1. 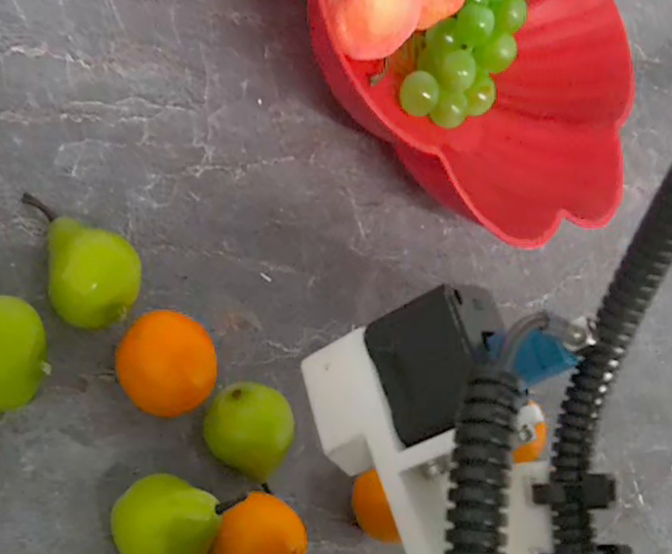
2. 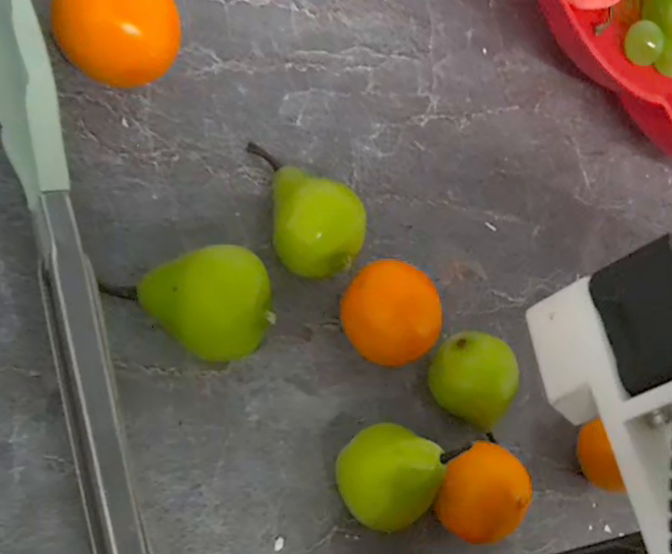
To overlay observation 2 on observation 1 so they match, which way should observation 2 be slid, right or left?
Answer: Left
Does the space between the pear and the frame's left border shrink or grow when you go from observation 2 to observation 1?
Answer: Shrink
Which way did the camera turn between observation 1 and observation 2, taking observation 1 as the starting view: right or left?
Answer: Left
